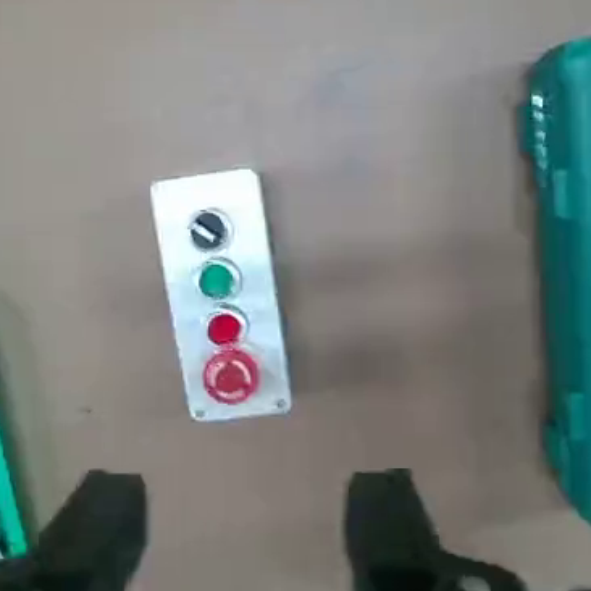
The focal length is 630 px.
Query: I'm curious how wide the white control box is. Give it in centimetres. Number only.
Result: 7.2
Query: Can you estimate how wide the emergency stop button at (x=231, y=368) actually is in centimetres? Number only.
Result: 3.5
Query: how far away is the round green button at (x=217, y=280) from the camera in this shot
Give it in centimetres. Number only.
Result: 41.1
